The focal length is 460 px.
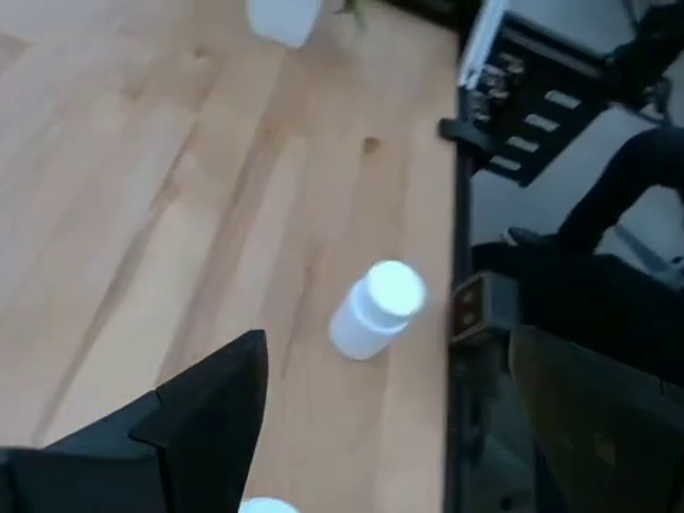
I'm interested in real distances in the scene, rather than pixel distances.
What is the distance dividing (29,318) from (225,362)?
240 mm

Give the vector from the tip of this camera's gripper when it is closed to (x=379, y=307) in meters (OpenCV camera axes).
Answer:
(0.011, 0.008, 0.150)

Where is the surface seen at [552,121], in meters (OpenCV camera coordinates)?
(0.294, -0.188, 0.642)

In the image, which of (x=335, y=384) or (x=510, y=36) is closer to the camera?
(x=335, y=384)

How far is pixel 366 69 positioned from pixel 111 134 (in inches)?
10.96

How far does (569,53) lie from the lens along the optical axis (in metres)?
0.58

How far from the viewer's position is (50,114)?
34.1cm

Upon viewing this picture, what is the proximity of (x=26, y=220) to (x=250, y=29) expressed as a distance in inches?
11.71

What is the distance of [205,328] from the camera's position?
0.968 ft

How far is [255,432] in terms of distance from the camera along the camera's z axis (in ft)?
0.31

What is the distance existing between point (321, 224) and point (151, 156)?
0.14 metres

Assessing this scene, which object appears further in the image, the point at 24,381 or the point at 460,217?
the point at 460,217

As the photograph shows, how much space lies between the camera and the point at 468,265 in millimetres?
391

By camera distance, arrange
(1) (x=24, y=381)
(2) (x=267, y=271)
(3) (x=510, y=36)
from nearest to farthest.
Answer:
(1) (x=24, y=381), (2) (x=267, y=271), (3) (x=510, y=36)

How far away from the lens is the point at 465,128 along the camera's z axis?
1.606 ft

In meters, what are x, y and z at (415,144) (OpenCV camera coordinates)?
(0.073, -0.112, 0.463)

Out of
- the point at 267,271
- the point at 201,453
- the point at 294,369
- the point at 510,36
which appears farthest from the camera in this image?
the point at 510,36

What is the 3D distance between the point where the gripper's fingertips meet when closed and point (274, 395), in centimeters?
19.7

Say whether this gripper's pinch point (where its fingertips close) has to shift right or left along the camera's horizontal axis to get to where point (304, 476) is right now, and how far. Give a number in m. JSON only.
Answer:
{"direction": "left", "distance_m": 0.033}

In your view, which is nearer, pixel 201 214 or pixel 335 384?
pixel 335 384

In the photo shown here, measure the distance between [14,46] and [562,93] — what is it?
0.61m

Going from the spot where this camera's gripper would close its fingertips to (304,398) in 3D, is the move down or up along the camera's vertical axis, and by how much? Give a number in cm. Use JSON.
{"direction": "down", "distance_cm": 7.0}

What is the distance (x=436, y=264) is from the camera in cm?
38.8

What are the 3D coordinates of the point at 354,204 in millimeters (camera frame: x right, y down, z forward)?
(10, -44, 393)

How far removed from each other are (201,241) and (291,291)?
0.238 feet

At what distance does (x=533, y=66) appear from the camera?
597 millimetres

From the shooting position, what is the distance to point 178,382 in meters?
0.08
